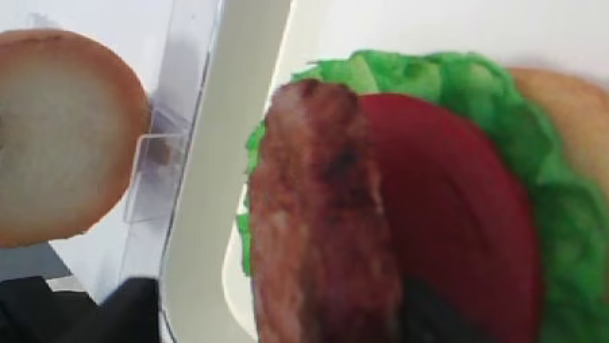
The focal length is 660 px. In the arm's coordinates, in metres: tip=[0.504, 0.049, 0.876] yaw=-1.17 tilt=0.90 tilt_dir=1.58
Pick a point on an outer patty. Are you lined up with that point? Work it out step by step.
Outer patty: at (327, 282)
Spot straight below the gripper: (432, 280)
Offset right in the picture ≈ 0.016 m, after correcting for the viewing angle (in raw pixels, the point is left of the landing spot)
Offset up in the picture ≈ 0.010 m
Picture right, in the arm's axes = (cos(yaw), sin(yaw)) = (cos(-1.17), sin(-1.17)) = (0.390, -0.921)
Picture up, in the arm's axes = (-sin(yaw), cos(yaw)) = (0.921, 0.390)
Move = offset right * picture right + offset up * picture up = 0.016 * (0.390, -0.921) + 0.010 * (0.921, 0.390) = (0.015, -0.011) m
New position = tip + move = (0.504, 0.049) + (0.015, -0.011) = (0.519, 0.038) m
Length of the move = sqrt(0.015^2 + (-0.011)^2) = 0.019 m
Lined up (within 0.02 m)? 0.019 < 0.02, so yes
